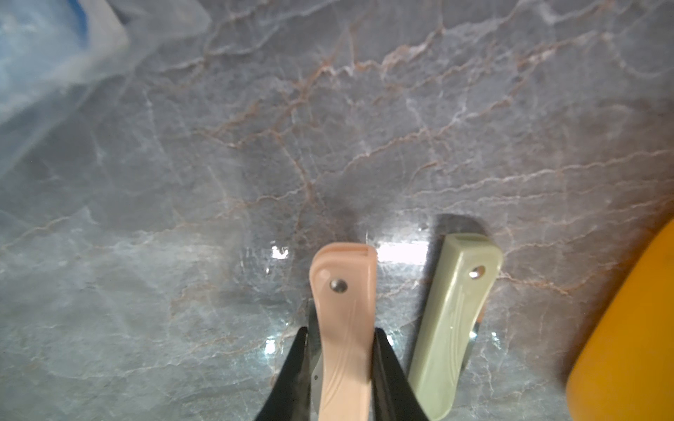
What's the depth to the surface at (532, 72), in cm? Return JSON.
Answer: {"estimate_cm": 6.8}
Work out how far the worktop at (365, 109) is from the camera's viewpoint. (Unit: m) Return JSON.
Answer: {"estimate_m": 0.070}
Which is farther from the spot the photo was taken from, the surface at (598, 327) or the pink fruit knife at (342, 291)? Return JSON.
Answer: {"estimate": "surface at (598, 327)"}
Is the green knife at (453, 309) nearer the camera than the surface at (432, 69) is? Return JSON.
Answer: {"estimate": false}
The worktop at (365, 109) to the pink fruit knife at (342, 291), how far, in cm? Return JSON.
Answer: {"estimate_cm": 5.2}
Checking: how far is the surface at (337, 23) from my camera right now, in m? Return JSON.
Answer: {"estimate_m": 0.062}
